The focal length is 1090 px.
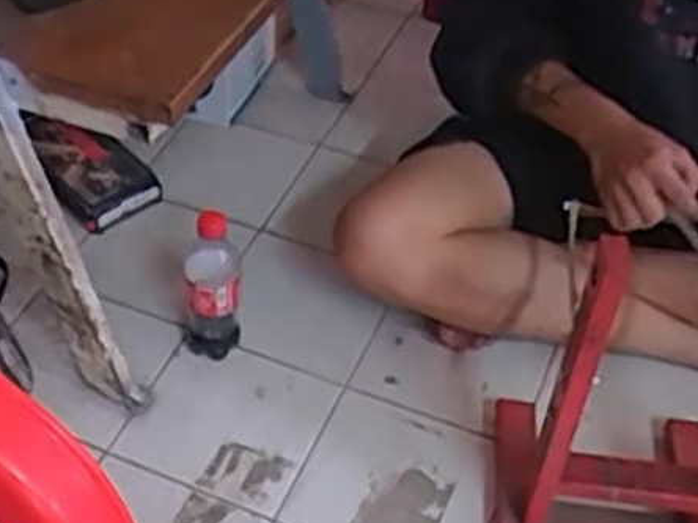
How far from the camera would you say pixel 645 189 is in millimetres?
1256

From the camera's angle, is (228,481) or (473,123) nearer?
(228,481)

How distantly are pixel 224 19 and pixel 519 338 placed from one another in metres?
0.552

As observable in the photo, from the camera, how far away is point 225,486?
3.956ft

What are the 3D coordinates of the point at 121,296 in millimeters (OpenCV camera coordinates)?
(-305, 46, 1429)

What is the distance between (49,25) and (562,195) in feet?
2.077

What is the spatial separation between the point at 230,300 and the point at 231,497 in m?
0.229

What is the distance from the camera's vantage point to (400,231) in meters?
1.260

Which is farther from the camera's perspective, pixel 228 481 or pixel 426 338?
pixel 426 338

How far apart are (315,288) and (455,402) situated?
260 millimetres

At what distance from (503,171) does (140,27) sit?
531 millimetres

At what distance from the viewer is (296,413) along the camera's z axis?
130.3 centimetres

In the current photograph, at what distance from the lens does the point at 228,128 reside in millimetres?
1793

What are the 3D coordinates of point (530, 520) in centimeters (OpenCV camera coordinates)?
(18.5, 27.0, 115.5)

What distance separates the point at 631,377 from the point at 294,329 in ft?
1.450

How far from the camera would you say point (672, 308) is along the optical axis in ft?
4.702

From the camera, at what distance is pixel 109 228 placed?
1.494m

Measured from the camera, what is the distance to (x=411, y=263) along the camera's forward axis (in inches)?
49.75

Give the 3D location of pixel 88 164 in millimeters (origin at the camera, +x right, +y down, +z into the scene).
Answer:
(-392, -147, 1601)

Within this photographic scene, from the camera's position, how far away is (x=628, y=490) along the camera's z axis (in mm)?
1118
